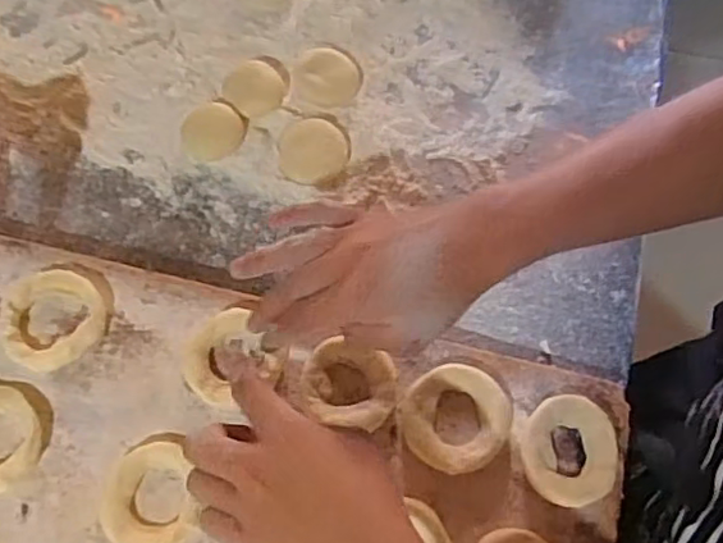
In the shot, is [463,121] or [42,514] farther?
[463,121]

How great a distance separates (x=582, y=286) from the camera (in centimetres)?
54.1

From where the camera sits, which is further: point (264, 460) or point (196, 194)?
point (196, 194)

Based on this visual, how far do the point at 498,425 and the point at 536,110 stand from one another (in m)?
0.269

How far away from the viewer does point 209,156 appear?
57.9cm

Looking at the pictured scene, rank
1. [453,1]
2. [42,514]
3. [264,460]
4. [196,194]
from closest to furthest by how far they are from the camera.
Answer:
[264,460] < [42,514] < [196,194] < [453,1]

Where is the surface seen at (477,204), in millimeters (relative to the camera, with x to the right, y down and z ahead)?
(68, -39, 427)

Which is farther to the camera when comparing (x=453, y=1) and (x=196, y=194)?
(x=453, y=1)

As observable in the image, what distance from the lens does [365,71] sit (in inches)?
24.15

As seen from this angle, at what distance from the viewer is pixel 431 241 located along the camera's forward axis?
41.9cm

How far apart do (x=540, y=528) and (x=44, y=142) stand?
46.8cm

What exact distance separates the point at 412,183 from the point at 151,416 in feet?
0.846

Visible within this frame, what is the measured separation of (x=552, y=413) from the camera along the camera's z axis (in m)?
0.481

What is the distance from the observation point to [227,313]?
0.510m

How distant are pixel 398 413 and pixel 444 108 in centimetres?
26.2

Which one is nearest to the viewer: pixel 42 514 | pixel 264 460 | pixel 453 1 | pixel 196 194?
pixel 264 460

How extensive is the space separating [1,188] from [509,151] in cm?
39.6

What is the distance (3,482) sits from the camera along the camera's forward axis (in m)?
0.470

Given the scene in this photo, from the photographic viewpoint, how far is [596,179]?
433 millimetres

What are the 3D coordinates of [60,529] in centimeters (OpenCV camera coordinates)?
(-18.8, 16.2, 47.3)

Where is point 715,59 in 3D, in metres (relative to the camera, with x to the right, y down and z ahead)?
(0.977, -0.584, 1.983)

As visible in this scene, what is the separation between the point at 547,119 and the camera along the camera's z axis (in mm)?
598

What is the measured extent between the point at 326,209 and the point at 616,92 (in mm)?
293
